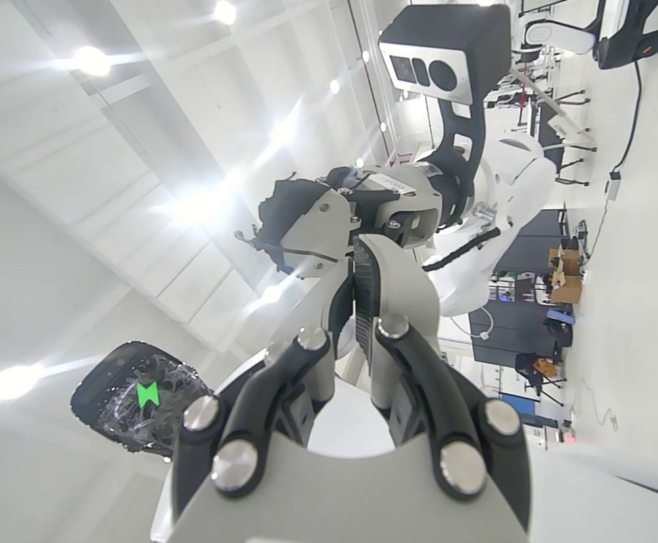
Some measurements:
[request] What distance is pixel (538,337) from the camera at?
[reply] ~4.60 m
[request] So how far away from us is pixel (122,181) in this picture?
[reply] ~4.05 m
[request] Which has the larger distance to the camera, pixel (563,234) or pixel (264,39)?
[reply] pixel (264,39)
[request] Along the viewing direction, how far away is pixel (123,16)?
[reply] ~3.86 m
